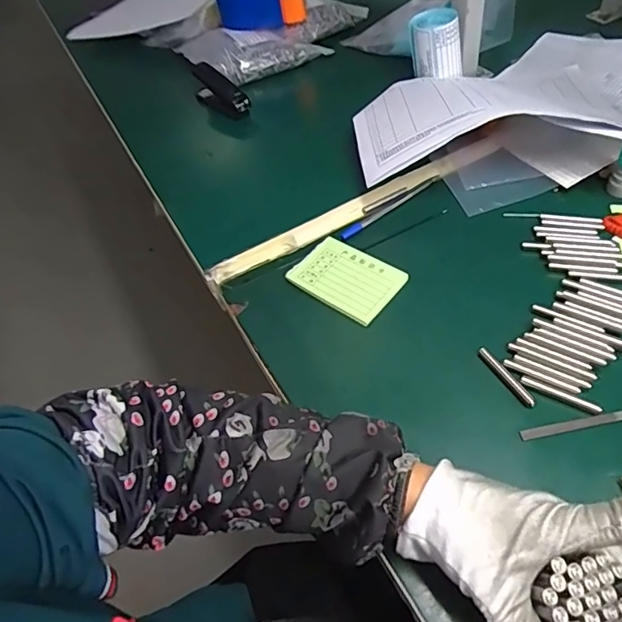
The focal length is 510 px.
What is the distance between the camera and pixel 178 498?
0.321 metres

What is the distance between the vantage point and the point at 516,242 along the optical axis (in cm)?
48.9

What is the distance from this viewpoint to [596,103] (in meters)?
0.572

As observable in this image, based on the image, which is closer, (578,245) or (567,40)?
(578,245)

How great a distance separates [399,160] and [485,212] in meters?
0.107

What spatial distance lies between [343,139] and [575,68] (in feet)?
1.516

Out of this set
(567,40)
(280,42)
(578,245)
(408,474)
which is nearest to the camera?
(408,474)

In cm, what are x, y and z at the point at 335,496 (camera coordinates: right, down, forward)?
(1.5, 10.9, 30.8)

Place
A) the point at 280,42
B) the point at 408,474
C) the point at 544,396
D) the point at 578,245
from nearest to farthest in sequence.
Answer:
1. the point at 408,474
2. the point at 544,396
3. the point at 578,245
4. the point at 280,42

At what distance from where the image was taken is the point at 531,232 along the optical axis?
1.607 feet

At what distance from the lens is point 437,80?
646 millimetres

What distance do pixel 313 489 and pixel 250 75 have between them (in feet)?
2.243

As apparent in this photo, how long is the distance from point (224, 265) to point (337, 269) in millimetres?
117

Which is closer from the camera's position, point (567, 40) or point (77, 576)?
point (77, 576)

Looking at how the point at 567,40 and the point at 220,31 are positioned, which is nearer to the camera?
the point at 567,40

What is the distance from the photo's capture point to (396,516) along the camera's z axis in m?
0.297

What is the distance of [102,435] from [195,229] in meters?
1.212

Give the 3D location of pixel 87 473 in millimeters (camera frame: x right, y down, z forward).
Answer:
(-116, 84, 283)

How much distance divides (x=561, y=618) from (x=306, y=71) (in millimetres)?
803

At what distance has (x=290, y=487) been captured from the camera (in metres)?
0.312

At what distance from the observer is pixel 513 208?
518 mm

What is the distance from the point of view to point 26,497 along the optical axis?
9.98 inches

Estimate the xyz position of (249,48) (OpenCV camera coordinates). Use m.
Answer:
(-0.097, -0.414, 0.791)
